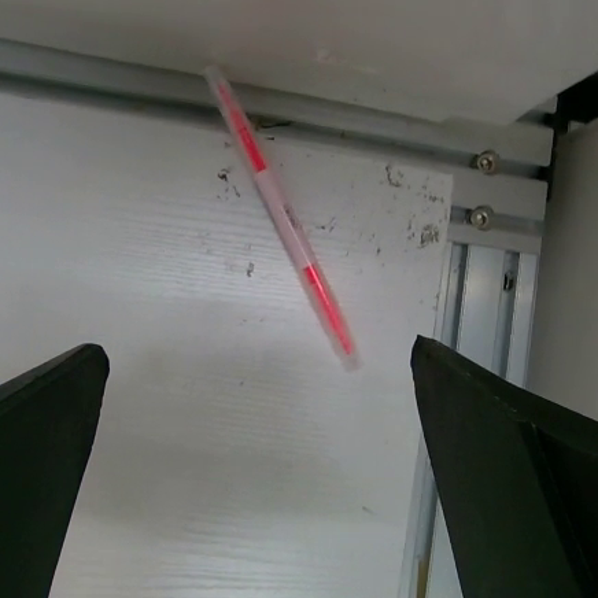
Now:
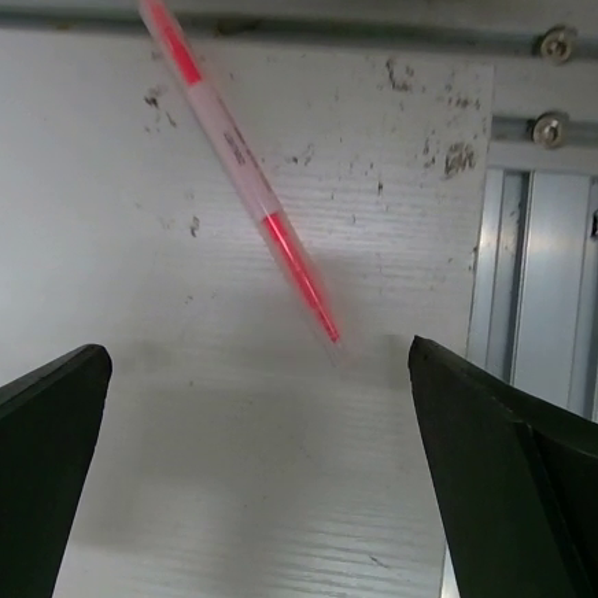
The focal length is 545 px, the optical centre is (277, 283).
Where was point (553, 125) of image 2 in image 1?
[483, 215]
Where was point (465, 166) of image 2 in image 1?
[433, 240]
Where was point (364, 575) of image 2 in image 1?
[359, 521]
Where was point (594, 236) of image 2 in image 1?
[505, 289]
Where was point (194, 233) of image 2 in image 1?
[249, 274]
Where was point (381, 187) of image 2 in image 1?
[379, 250]
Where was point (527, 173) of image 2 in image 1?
[466, 245]
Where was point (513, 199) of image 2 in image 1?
[456, 261]
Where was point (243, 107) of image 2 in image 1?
[288, 187]
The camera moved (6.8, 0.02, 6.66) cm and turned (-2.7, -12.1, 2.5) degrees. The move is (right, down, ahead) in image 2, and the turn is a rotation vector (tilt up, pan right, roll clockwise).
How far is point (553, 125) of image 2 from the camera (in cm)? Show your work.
Same point in image 1: (483, 215)
Lens distortion: small
Without the rotation = (483, 215) rotated by (2.7, 12.1, -2.5) degrees = (626, 167)
Parallax in x = 626 - 553 = 73 px
Pixels from centre = 626 - 277 = 349 px
Depth = (focal length × move right - pixels from centre × move ahead) / parallax = (545 × 6.8 - 349 × 6.66) / 73 = (3706 - 2324.34) / 73 = 1381.66 / 73 = 18.9 cm
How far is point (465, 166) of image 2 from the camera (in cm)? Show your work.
Same point in image 1: (433, 240)
Lens distortion: small
Without the rotation = (433, 240) rotated by (2.7, 12.1, -2.5) degrees = (566, 199)
Parallax in x = 566 - 465 = 101 px
Pixels from centre = 566 - 277 = 289 px
Depth = (focal length × move right - pixels from centre × move ahead) / parallax = (545 × 6.8 - 289 × 6.66) / 101 = (3706 - 1924.74) / 101 = 1781.26 / 101 = 17.6 cm
